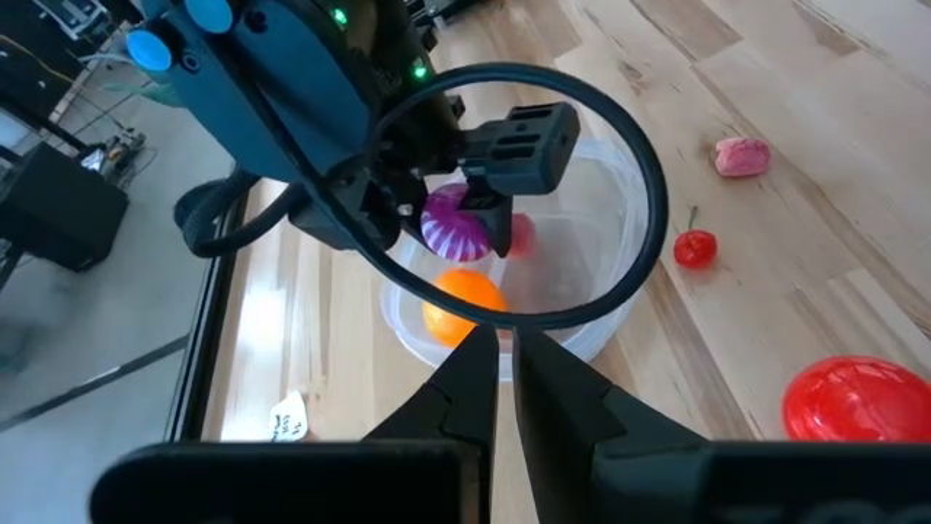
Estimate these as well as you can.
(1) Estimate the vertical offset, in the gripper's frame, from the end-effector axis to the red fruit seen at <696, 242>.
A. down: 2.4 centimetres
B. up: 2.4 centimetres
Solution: A. down: 2.4 centimetres
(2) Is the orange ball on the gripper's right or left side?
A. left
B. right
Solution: A. left
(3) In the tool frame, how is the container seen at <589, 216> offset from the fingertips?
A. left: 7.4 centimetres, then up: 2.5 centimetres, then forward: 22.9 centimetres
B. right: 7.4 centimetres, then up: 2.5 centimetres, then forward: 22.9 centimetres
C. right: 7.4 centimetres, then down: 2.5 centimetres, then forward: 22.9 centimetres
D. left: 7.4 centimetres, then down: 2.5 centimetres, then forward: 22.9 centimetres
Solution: C. right: 7.4 centimetres, then down: 2.5 centimetres, then forward: 22.9 centimetres
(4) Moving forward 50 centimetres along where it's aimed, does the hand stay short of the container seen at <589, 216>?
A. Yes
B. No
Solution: B. No
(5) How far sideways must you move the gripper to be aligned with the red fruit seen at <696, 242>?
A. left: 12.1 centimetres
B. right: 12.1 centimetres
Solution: B. right: 12.1 centimetres
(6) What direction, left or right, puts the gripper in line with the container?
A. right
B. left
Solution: A. right
